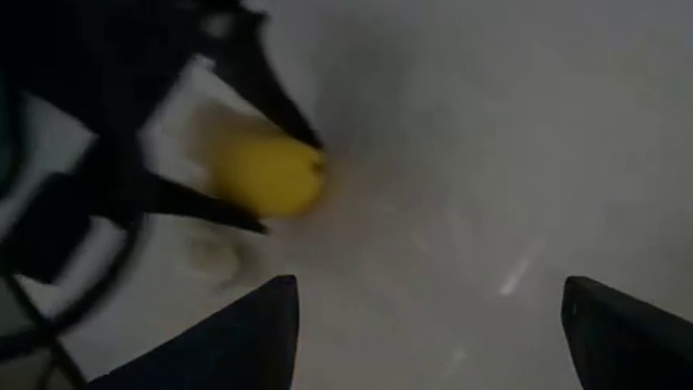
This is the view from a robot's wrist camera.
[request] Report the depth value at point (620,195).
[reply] That's 8.4 inches.
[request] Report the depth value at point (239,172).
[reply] That's 10.7 inches.
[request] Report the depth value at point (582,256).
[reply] That's 8.5 inches.
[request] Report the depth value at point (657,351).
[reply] That's 2.8 inches.
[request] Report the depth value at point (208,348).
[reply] That's 2.9 inches.
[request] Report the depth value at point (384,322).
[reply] That's 10.4 inches.
